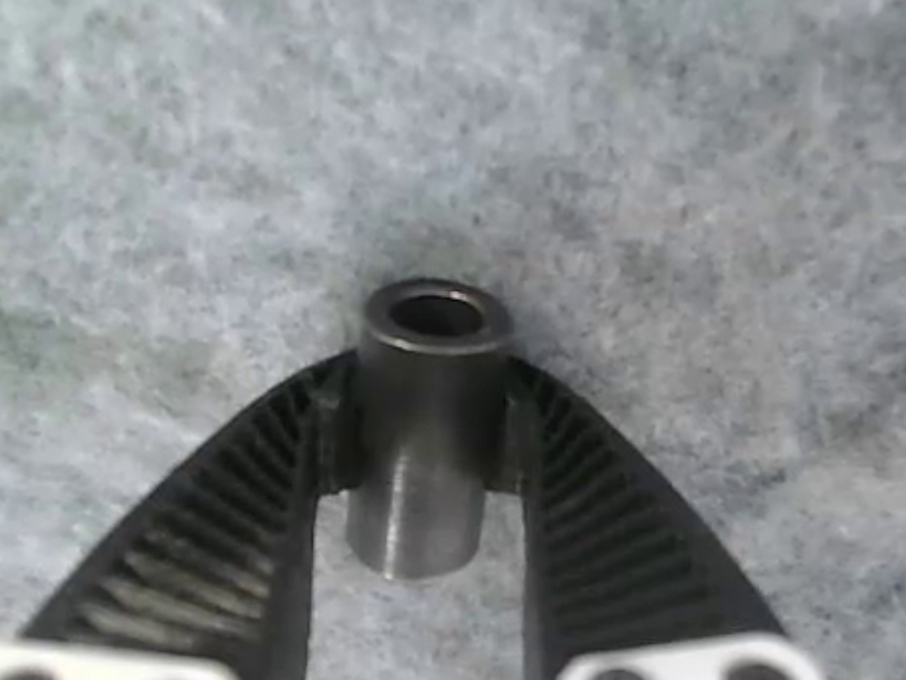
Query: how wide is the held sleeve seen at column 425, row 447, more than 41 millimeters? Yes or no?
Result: No
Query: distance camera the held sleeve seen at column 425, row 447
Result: Around 105 millimeters.
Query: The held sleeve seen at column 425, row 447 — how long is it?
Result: Maybe 38 millimeters.
